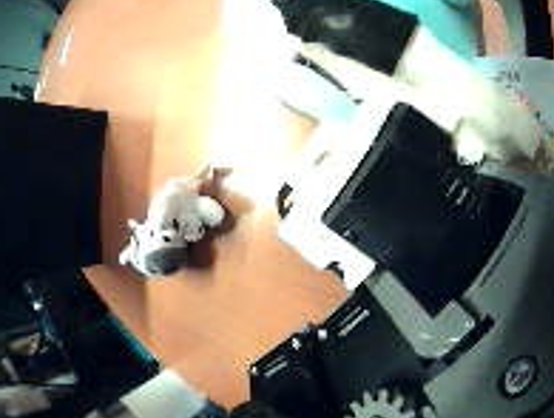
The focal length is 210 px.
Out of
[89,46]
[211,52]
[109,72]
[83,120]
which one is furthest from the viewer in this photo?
[89,46]

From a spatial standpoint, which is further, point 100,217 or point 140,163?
point 100,217

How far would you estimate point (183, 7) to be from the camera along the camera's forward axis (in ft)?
0.545

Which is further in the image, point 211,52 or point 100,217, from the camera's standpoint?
point 100,217

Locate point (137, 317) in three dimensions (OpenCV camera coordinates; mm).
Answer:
(-208, 179, 279)

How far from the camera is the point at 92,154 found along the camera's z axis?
251mm

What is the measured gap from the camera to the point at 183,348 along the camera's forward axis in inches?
9.23

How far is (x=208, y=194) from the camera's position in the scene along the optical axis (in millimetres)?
180

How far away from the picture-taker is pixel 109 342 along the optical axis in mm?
498

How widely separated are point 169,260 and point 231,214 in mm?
64

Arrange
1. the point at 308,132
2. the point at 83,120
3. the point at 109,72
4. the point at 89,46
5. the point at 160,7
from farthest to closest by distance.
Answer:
the point at 89,46, the point at 109,72, the point at 83,120, the point at 160,7, the point at 308,132

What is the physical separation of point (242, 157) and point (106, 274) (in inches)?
14.09

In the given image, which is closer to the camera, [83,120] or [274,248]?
[274,248]

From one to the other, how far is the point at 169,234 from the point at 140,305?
0.216 m

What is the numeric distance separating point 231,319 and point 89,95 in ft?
1.572

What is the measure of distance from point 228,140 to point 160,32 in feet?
0.646

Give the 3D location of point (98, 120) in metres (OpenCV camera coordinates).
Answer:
(-0.275, -0.126, 0.240)

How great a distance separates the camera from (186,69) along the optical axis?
17.5 cm

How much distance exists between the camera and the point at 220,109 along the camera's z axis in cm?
16.4

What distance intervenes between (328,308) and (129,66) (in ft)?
1.240

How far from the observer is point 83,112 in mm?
216

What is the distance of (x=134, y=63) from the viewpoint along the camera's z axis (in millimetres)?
214

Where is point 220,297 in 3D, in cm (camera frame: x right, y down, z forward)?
(-5.0, 8.3, 19.1)
